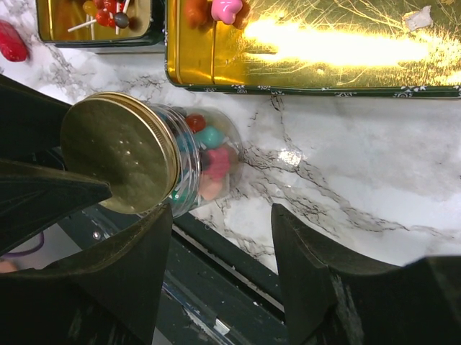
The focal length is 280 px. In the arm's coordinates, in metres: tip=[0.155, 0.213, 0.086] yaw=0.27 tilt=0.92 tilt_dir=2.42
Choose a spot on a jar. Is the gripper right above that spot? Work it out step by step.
Jar: at (159, 154)
Spot straight below the gripper: (283, 188)
Error right in the picture ≈ -0.040 m
Error up in the picture ≈ 0.029 m
Picture right, in the arm's axes = (cos(yaw), sin(yaw)) = (cos(0.27), sin(0.27)) = (0.964, 0.267)
Picture up, in the arm's axes = (-sin(yaw), cos(yaw)) = (-0.267, 0.964)
Move = error right · picture right + error up · picture up = -0.040 · (0.964, 0.267) + 0.029 · (-0.267, 0.964) = (-0.046, 0.017) m
Goal = tip + move = (0.155, 0.213) + (-0.046, 0.017) = (0.109, 0.230) m
Length of the move = √((-0.046)² + 0.017²) = 0.049 m
Lined up (within 0.02 m)? 0.049 ≥ 0.02, so no
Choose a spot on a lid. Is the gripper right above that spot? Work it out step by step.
Lid: at (116, 141)
Spot straight below the gripper: (283, 188)
Error right in the picture ≈ -0.069 m
Error up in the picture ≈ 0.037 m
Picture right, in the arm's axes = (cos(yaw), sin(yaw)) = (cos(0.27), sin(0.27)) = (0.964, 0.267)
Picture up, in the arm's axes = (-sin(yaw), cos(yaw)) = (-0.267, 0.964)
Move = error right · picture right + error up · picture up = -0.069 · (0.964, 0.267) + 0.037 · (-0.267, 0.964) = (-0.076, 0.017) m
Goal = tip + move = (0.155, 0.213) + (-0.076, 0.017) = (0.079, 0.230) m
Length of the move = √((-0.076)² + 0.017²) = 0.078 m
Lined up (within 0.02 m)? 0.078 ≥ 0.02, so no
